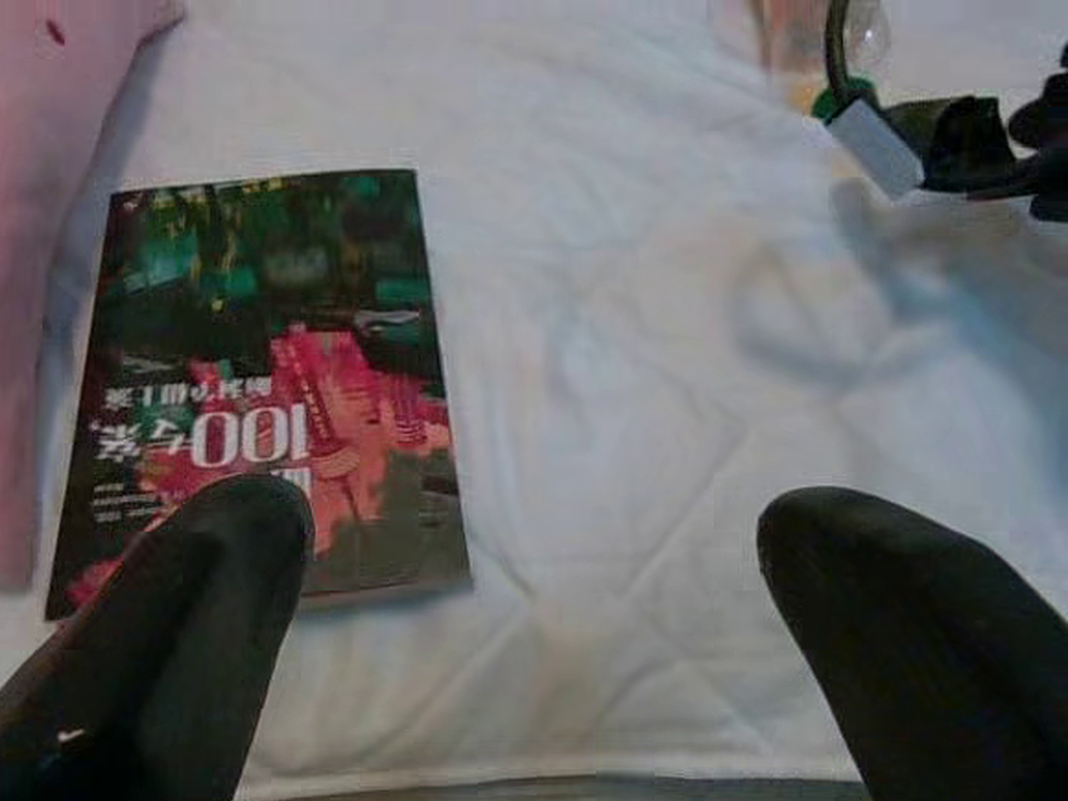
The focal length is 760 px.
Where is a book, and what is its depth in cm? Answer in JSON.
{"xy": [262, 340], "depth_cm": 31.9}
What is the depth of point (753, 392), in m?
0.312
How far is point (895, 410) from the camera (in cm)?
30.6
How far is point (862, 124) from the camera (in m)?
0.311
